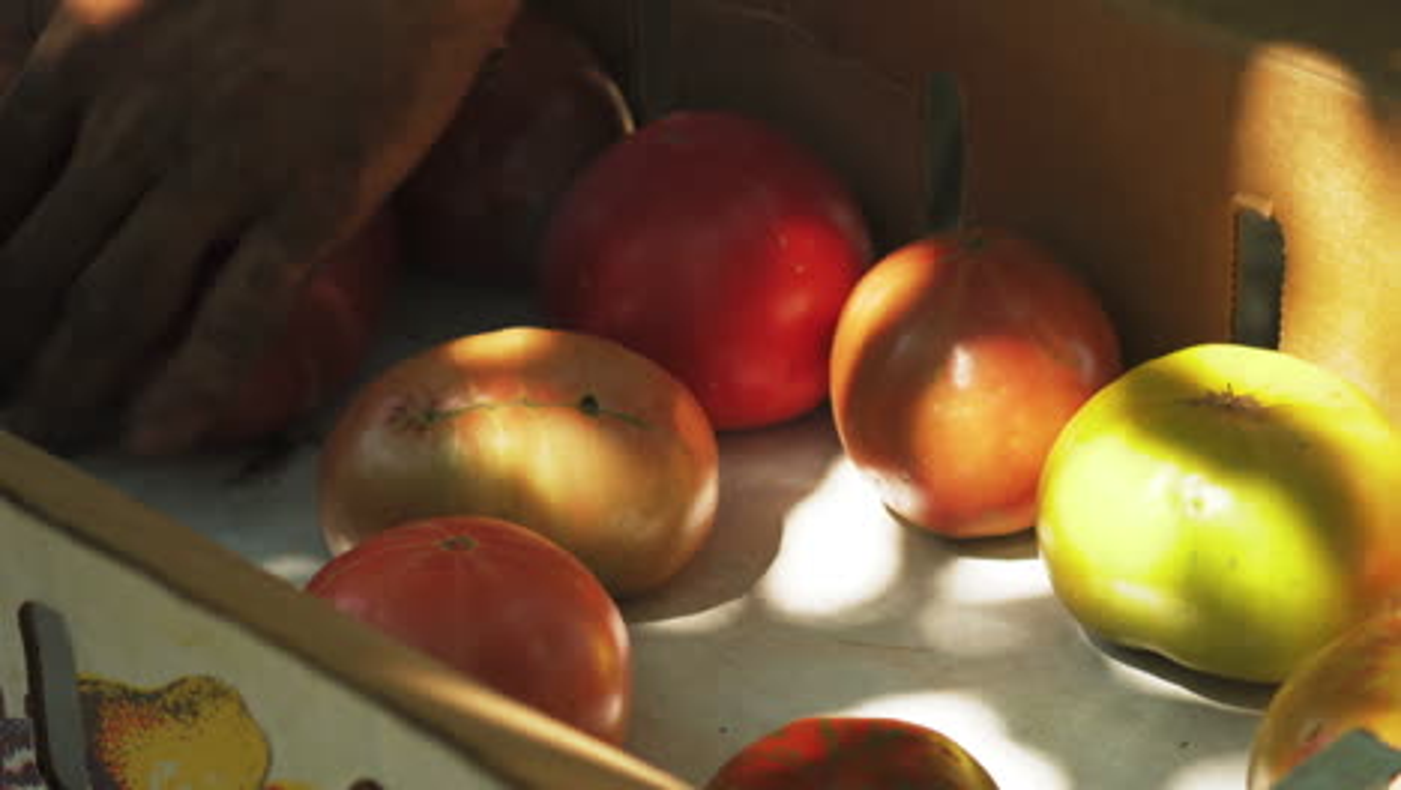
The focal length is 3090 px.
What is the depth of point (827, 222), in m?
0.820
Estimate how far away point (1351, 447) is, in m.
0.702
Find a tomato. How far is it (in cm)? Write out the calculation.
Pixel: (531, 450)
Opposite edges: (333, 429), (716, 471)
Span in pixels = √((716 − 333)² + (471 − 429)²) = 385 px
Real span ≈ 9.3 cm
Distance from the camera = focal length × real span ÷ span in pixels = 3090 × 9.3 ÷ 385 = 74.6 cm
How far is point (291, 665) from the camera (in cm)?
56.0
